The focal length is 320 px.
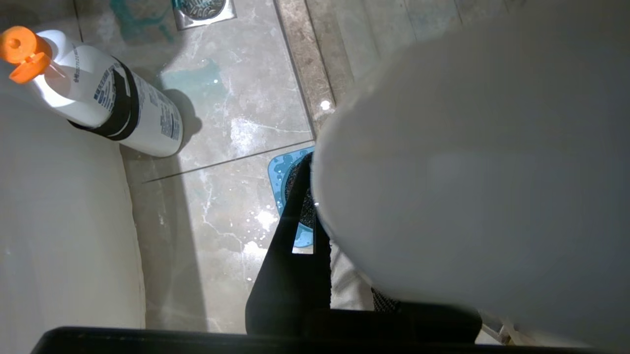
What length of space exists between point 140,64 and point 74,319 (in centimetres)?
38.8

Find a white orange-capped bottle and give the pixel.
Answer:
(118, 103)

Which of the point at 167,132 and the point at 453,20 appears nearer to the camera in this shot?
the point at 167,132

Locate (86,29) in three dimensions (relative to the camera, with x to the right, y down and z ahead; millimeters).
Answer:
(-386, -244, 525)

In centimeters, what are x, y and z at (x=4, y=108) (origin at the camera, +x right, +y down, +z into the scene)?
(-31.5, -6.7, 31.5)

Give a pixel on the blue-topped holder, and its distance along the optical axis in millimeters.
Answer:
(277, 172), 333 millimeters

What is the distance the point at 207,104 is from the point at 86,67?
23.1 cm

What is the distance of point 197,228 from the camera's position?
497 mm

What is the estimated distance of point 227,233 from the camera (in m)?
0.498

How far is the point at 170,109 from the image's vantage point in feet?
1.532

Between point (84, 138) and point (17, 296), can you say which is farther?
point (84, 138)

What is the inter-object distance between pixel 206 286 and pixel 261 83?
1.113ft

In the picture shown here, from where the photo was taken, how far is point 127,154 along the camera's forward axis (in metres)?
0.505

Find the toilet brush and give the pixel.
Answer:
[468,172]

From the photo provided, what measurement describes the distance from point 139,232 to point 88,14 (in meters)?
0.379

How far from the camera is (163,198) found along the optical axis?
500mm

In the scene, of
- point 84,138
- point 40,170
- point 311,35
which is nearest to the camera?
point 40,170

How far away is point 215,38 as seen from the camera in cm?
53.5

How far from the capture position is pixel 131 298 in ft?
1.466

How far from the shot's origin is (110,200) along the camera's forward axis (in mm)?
448
